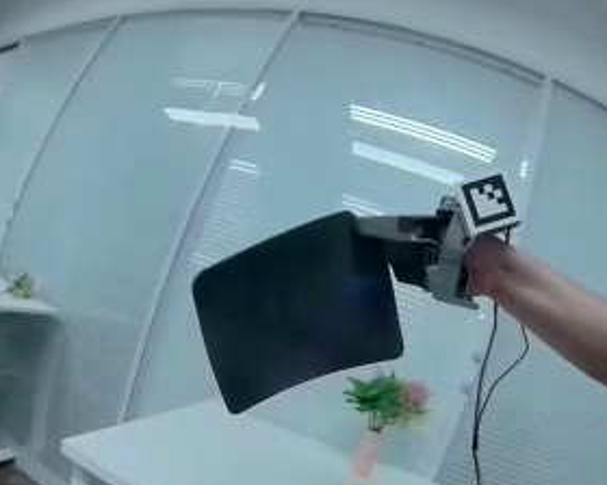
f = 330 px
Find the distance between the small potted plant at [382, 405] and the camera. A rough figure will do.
74cm.
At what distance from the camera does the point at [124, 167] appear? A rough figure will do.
143cm.
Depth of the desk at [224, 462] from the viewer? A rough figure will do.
61cm.
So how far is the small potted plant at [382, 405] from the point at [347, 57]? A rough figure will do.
139cm.
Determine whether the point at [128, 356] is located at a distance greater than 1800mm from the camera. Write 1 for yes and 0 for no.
0
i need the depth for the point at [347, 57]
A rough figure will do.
141cm.
